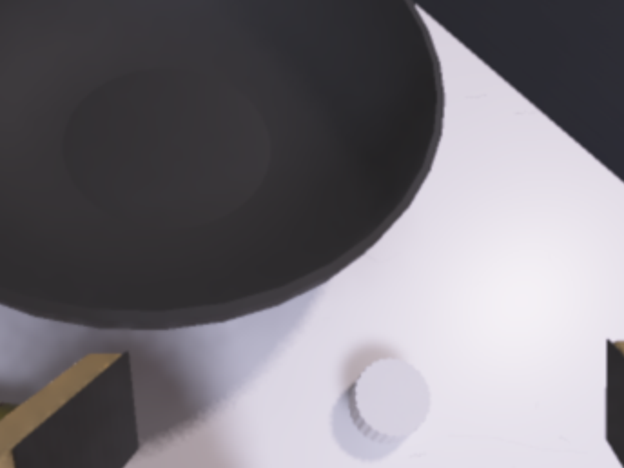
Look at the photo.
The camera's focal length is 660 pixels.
**In this picture, how far from the camera is the bowl located at <124, 95>?**
27.4cm.

**Guess how far the cap located at <389, 401> is from the lens.**
22.0cm.

**From where this photo was taken, how far away is the point at <2, 298>?**
17.4cm.

